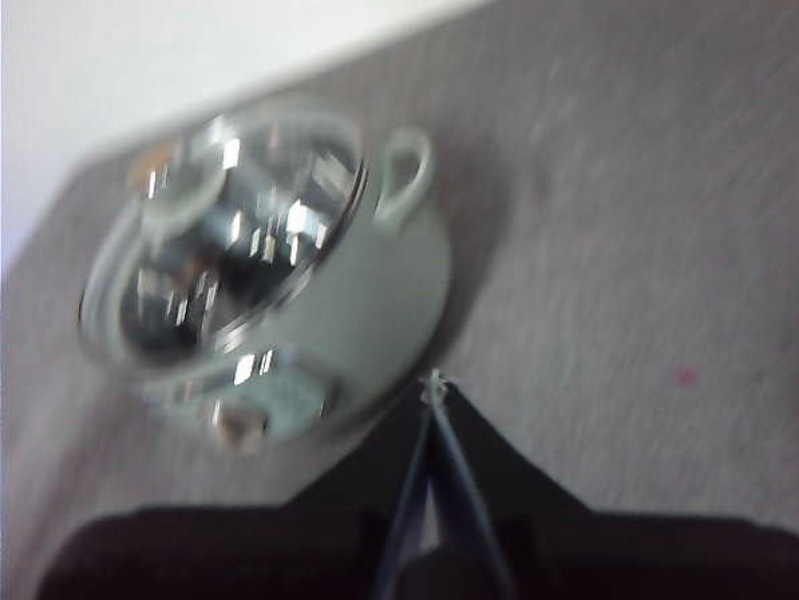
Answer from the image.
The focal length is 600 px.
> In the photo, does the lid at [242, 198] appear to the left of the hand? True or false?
True.
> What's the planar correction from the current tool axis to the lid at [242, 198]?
15.3cm to the left and 4.3cm down.
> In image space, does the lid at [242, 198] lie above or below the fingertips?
Above.
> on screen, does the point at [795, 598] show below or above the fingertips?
Below.
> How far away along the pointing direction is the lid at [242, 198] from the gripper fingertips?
35.1cm.
